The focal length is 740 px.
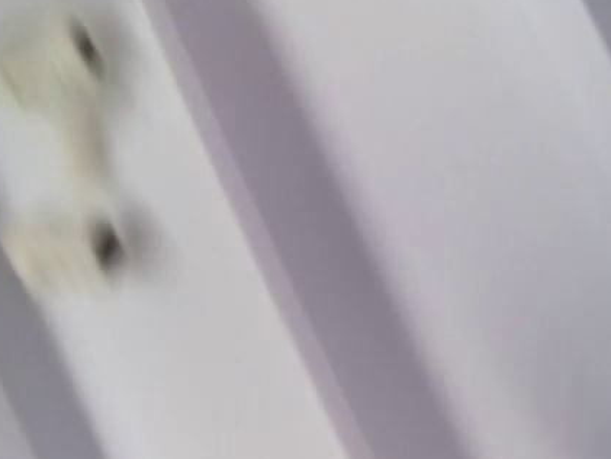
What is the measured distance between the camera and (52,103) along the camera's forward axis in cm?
17.7

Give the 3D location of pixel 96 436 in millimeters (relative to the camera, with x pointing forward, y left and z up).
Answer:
(174, 51, -50)

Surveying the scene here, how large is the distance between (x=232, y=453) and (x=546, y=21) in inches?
4.98

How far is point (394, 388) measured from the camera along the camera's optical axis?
0.17 meters

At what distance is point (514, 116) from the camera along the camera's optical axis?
0.548 ft

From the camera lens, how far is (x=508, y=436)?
0.543 feet

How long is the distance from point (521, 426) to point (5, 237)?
0.13 m

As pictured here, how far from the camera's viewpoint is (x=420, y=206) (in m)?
0.17

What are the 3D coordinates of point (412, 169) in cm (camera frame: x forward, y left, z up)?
(16.9, -2.5, 1.4)

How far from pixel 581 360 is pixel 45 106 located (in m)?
0.14

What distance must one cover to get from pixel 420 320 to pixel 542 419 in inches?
1.47

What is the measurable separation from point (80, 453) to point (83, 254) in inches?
1.92

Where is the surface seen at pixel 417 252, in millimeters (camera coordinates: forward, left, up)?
(168, -26, -5)

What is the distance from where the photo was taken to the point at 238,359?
171 millimetres

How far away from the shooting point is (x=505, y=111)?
0.17m

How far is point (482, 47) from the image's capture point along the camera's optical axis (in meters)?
0.17

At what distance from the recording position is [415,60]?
170 millimetres
